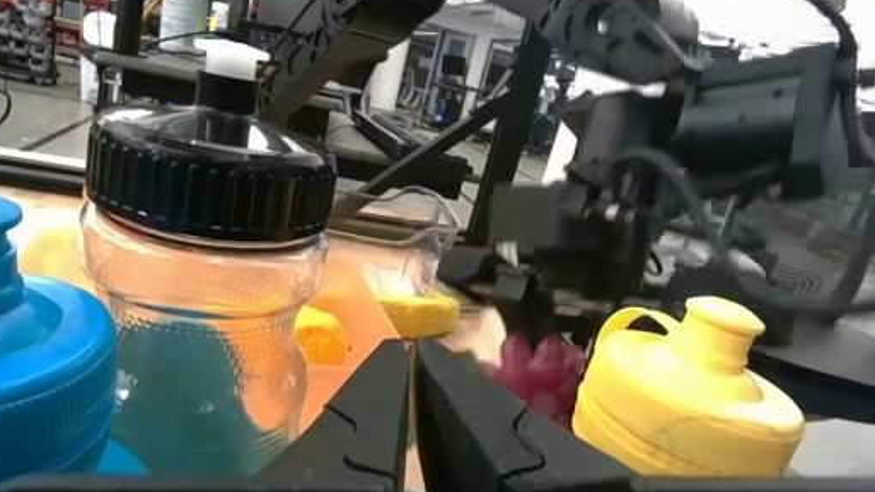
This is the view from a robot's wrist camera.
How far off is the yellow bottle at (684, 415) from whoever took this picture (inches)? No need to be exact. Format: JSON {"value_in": 5}
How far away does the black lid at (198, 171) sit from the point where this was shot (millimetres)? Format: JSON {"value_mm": 128}
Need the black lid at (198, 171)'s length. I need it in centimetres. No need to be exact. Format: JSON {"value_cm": 6}
